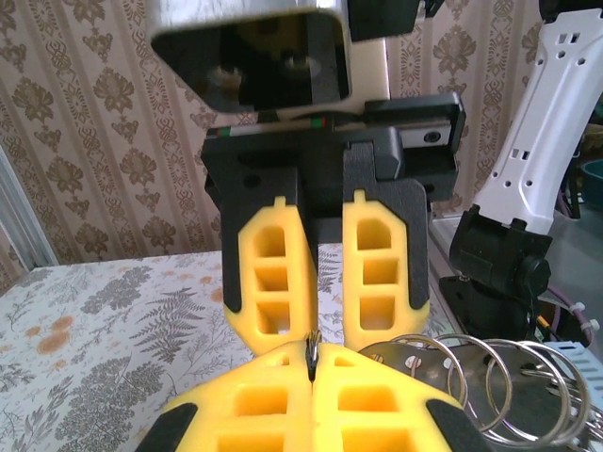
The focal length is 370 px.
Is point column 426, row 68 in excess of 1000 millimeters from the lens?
No
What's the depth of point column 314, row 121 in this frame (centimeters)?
Roughly 13.2 centimeters
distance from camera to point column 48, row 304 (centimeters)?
Roughly 58.5 centimeters
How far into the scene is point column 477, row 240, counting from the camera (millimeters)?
Roughly 373 millimeters
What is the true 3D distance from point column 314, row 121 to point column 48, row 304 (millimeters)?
Roughly 636 millimeters
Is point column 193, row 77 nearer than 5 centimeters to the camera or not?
No
